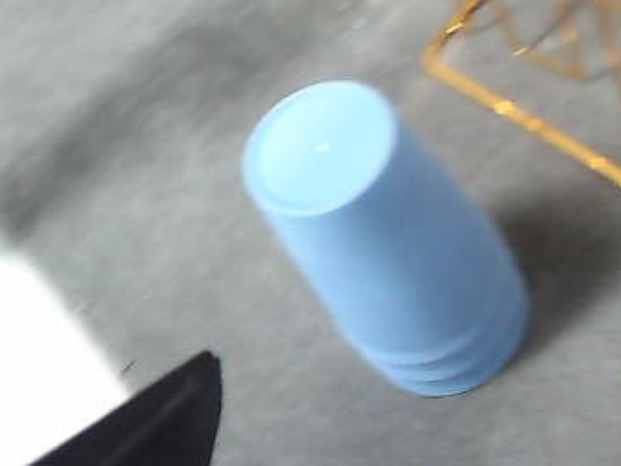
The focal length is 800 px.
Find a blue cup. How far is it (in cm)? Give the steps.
Pixel: (415, 274)
Endpoints: (319, 296), (452, 181)
Apparent size = √((452 − 319)² + (296 − 181)²) = 176 px
Physical size ≈ 6.8 cm
Depth = focal length × physical size / apparent size = 800 × 6.8 / 176 = 30.9 cm
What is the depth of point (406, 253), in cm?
29.3
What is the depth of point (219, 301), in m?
0.438
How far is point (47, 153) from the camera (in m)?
0.550
